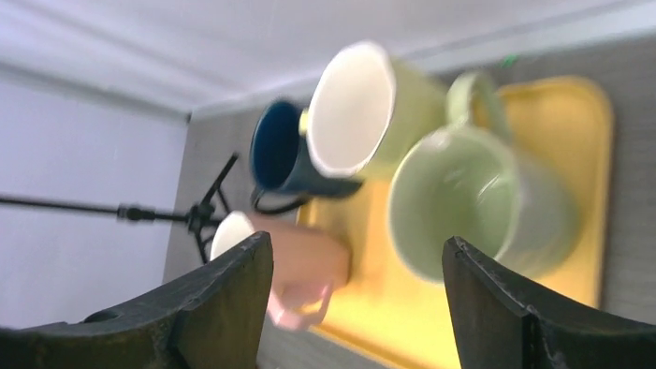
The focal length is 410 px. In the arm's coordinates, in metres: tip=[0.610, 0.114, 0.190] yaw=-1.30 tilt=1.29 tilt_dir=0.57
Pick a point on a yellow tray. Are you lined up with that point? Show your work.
Yellow tray: pixel (387, 318)
Spot straight below the gripper: (540, 274)
Offset right in the picture ≈ -0.138 m
Offset up in the picture ≈ -0.028 m
Picture right, in the arm's axes = (cos(yaw), sin(yaw)) = (cos(-1.30), sin(-1.30)) = (0.267, -0.964)
Picture up, in the arm's axes = (-sin(yaw), cos(yaw)) = (0.964, 0.267)
Move = offset right × picture right + offset up × picture up = -0.138 × (0.267, -0.964) + (-0.028) × (0.964, 0.267) = (-0.064, 0.126) m
New position = tip + move = (0.610, 0.114) + (-0.064, 0.126) = (0.546, 0.240) m
Distance to move = √((-0.064)² + 0.126²) = 0.141 m
Lined up (within 0.02 m)? 0.141 ≥ 0.02, so no
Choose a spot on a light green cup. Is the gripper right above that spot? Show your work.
Light green cup: pixel (475, 192)
Spot straight below the gripper: (540, 274)
Offset right in the picture ≈ -0.034 m
Offset up in the picture ≈ 0.060 m
Picture right, in the arm's axes = (cos(yaw), sin(yaw)) = (cos(-1.30), sin(-1.30)) = (0.267, -0.964)
Picture up, in the arm's axes = (-sin(yaw), cos(yaw)) = (0.964, 0.267)
Move = offset right × picture right + offset up × picture up = -0.034 × (0.267, -0.964) + 0.060 × (0.964, 0.267) = (0.049, 0.049) m
New position = tip + move = (0.610, 0.114) + (0.049, 0.049) = (0.659, 0.163) m
Distance to move = √(0.049² + 0.049²) = 0.069 m
Lined up (within 0.02 m)? 0.069 ≥ 0.02, so no
